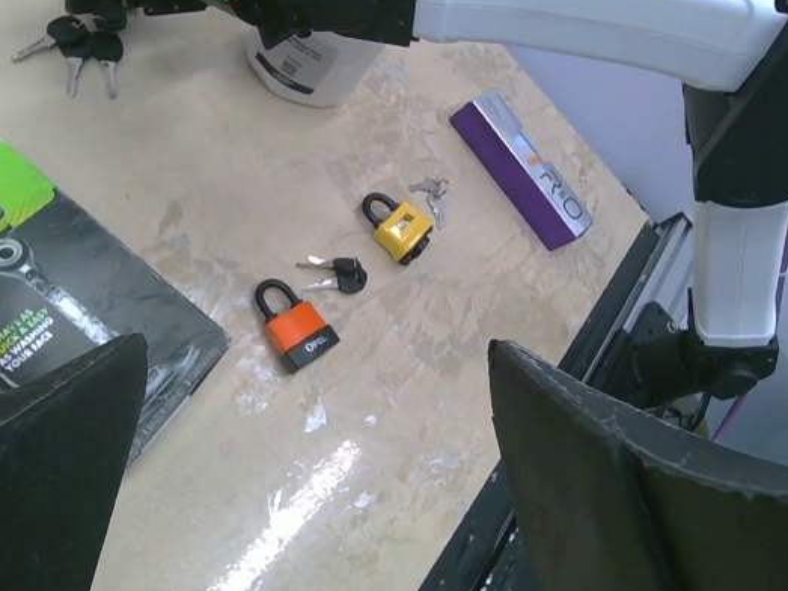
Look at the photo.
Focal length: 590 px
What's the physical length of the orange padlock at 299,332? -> approximately 7.4 centimeters
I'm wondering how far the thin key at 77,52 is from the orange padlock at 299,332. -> approximately 28.6 centimeters
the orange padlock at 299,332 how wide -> approximately 4.0 centimeters
